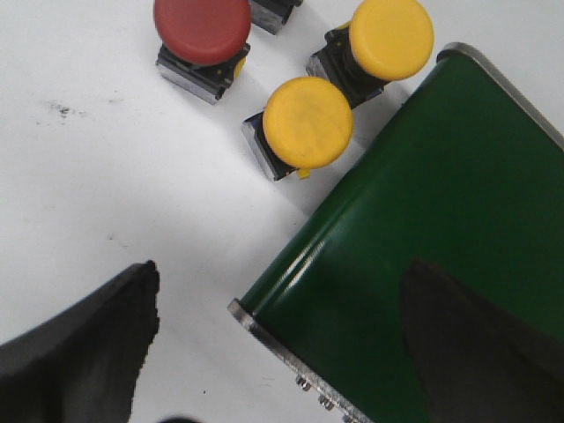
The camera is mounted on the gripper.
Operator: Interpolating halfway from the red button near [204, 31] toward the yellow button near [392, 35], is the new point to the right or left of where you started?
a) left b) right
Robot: b
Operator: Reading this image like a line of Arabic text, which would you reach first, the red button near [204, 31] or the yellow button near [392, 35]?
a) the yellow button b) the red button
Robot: a
